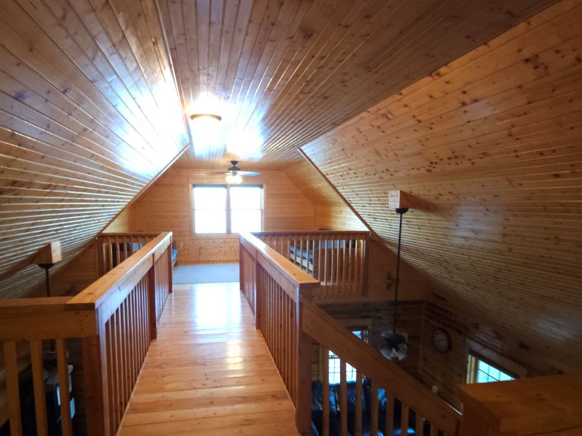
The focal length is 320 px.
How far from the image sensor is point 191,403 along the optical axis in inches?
78.2

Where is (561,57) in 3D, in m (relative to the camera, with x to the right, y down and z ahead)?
(1.28, -0.76, 1.76)

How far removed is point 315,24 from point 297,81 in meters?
0.70

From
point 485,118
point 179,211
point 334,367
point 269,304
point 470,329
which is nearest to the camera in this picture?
point 485,118

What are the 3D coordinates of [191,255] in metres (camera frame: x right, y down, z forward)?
(-2.42, 0.92, 7.34)

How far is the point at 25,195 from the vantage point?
2099 mm

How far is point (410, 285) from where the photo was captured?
564 centimetres

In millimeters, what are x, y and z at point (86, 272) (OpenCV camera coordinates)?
(-3385, 897, 4833)

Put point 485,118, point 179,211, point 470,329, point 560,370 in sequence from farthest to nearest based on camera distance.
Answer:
point 179,211, point 470,329, point 560,370, point 485,118

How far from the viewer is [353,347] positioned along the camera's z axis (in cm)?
163

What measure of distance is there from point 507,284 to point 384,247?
5.90 feet

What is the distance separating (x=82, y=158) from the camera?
2.27 m

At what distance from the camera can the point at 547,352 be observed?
166 inches

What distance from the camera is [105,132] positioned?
216 centimetres

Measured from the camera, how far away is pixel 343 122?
3358 millimetres

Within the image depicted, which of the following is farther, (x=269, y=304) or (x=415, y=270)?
(x=415, y=270)

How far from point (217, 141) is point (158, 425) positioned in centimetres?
347

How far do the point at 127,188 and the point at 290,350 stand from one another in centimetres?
319

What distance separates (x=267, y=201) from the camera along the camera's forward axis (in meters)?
7.87

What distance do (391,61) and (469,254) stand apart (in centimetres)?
271

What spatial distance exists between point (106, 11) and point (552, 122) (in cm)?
238

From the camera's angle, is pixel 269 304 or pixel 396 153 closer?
pixel 269 304
